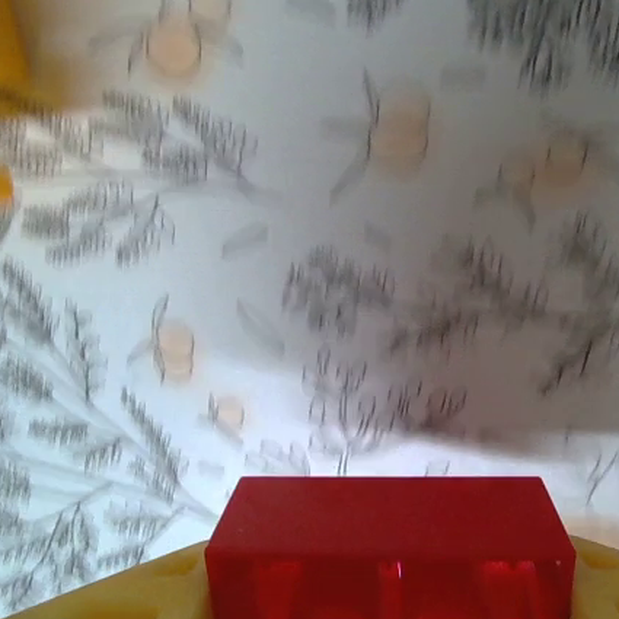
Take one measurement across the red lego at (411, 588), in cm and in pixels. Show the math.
True size ≈ 4.7 cm
Endpoints: (210, 588), (571, 588)
Size in the image = 571 - 210 = 361 px
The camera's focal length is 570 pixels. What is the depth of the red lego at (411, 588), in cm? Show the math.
Depth = focal length * true size / size in the image = 570 * 4.7 / 361 = 7.4 cm
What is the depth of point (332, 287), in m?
0.12
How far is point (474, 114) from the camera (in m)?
0.10
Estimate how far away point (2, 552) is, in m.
0.16
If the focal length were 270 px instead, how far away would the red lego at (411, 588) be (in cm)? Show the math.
Depth = focal length * true size / size in the image = 270 * 4.7 / 361 = 3.5 cm
